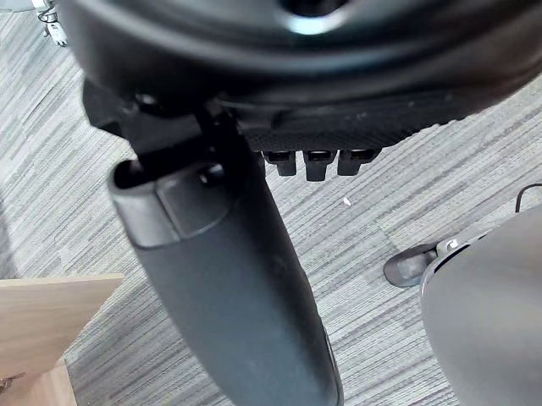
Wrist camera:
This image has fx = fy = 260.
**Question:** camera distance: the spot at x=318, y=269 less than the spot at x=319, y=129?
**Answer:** no

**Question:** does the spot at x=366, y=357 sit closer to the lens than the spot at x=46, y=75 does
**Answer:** yes

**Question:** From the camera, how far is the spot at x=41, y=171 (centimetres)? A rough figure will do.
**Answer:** 101

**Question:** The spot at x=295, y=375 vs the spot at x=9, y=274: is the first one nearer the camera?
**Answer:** yes

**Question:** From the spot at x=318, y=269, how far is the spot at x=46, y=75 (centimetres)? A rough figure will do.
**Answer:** 139

